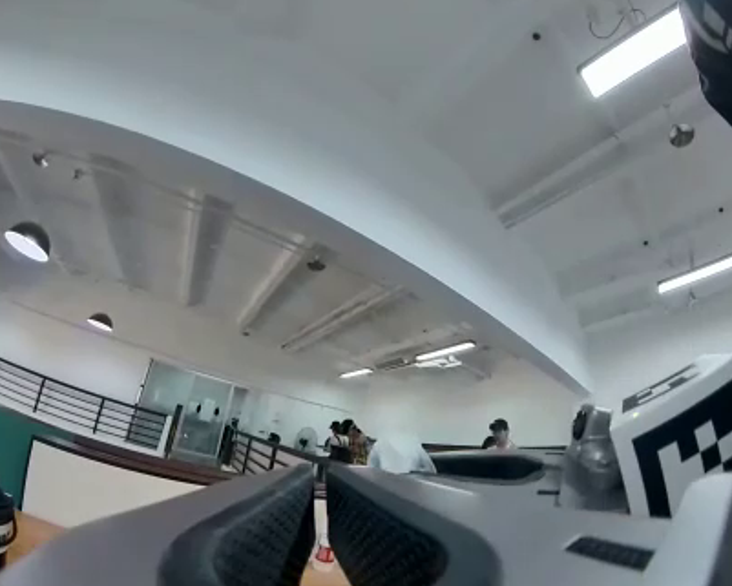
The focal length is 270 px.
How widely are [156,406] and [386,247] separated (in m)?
5.752

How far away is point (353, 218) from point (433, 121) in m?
1.532

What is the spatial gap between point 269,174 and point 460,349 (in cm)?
412.3

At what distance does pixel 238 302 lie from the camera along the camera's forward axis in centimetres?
502.6

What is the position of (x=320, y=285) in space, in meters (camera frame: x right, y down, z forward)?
(-0.723, -0.126, 4.387)

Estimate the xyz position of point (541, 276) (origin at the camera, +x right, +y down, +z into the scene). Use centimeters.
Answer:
(204.6, -23.4, 307.6)

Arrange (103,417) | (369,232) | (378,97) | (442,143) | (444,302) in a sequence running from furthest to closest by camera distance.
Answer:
(103,417)
(442,143)
(378,97)
(444,302)
(369,232)

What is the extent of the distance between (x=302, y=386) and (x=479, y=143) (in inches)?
210.96

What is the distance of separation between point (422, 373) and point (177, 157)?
18.854 feet

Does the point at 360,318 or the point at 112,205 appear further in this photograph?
the point at 360,318

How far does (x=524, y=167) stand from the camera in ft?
8.139

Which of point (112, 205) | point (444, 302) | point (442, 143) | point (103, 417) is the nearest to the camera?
point (444, 302)

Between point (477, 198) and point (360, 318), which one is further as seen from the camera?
point (360, 318)

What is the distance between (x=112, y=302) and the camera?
421.0 centimetres

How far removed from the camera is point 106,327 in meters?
3.499

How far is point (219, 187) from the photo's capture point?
113.3 centimetres

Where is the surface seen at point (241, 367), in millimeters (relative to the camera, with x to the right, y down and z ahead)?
(-2694, 1611, 5439)

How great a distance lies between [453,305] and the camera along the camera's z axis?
6.102ft

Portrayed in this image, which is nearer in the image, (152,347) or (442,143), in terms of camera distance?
(442,143)

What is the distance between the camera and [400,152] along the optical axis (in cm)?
201.3

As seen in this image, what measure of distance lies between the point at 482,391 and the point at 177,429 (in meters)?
6.201

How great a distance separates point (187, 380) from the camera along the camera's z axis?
4872mm

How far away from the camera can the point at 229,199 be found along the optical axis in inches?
47.20
